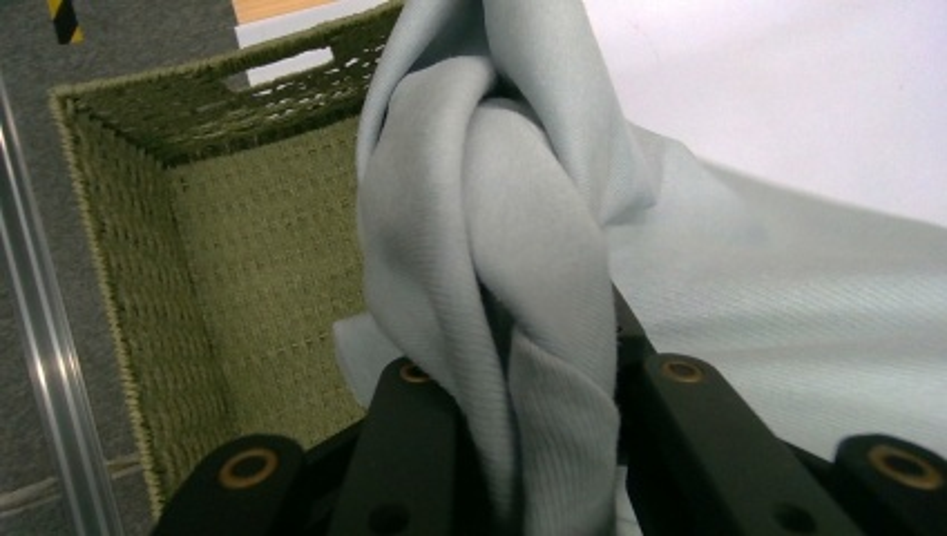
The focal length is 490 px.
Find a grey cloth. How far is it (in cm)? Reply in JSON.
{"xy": [501, 161], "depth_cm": 8.0}
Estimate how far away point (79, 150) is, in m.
0.299
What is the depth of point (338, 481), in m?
0.072
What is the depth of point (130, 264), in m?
0.312
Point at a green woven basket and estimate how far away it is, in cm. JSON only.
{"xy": [211, 164], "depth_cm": 40.4}
